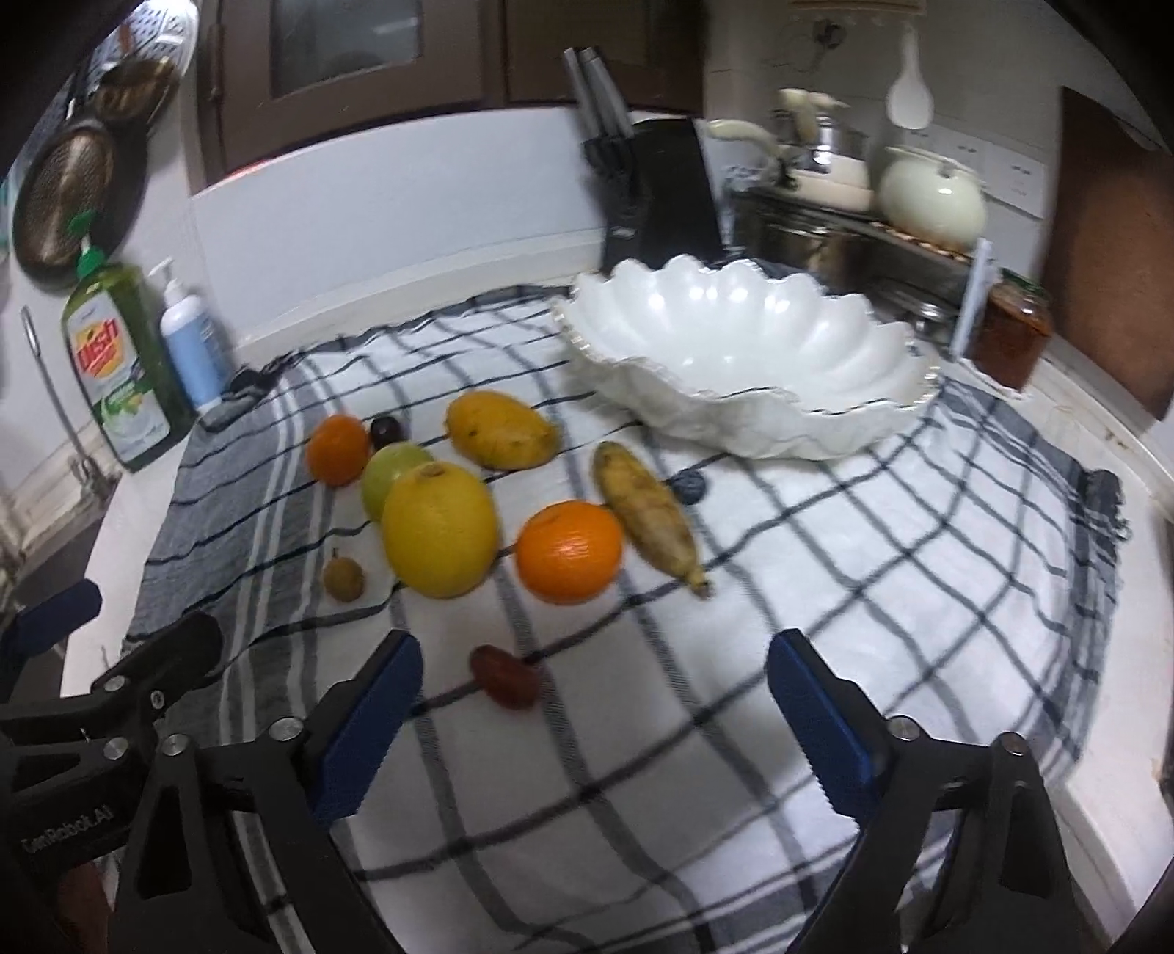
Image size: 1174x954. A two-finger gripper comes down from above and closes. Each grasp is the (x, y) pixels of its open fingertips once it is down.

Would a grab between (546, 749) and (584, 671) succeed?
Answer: No

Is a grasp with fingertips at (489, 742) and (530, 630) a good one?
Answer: Yes

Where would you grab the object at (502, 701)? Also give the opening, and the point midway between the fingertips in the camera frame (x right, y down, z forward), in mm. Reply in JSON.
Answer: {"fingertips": [[473, 716], [536, 648]], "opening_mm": 40, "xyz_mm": [-36, 72, 172]}

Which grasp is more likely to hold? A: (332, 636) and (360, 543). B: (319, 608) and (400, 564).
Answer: A

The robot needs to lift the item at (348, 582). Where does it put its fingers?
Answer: [[322, 630], [371, 546]]

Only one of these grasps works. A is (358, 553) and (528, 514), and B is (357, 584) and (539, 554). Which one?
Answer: A

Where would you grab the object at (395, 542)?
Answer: [[351, 542], [540, 528]]

